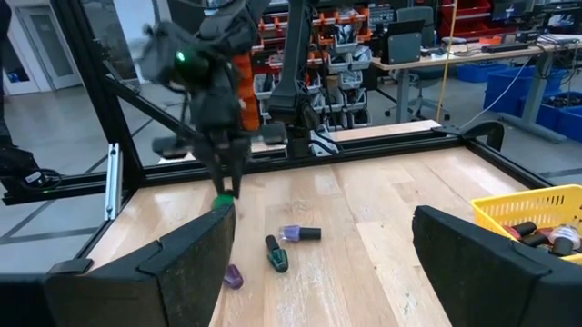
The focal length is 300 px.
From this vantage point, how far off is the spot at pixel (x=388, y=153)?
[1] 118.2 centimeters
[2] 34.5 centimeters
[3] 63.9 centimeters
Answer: [3]
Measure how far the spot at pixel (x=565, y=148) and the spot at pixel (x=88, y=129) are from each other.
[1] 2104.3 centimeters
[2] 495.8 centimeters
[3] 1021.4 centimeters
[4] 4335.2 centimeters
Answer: [2]
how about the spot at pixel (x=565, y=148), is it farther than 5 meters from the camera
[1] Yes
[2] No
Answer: [2]
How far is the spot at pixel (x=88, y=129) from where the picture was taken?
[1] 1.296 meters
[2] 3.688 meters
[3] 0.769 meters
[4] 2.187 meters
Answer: [2]
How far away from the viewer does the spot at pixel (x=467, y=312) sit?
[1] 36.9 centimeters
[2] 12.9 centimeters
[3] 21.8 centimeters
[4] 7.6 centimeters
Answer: [4]
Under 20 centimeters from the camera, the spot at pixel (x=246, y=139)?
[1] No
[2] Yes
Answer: [1]
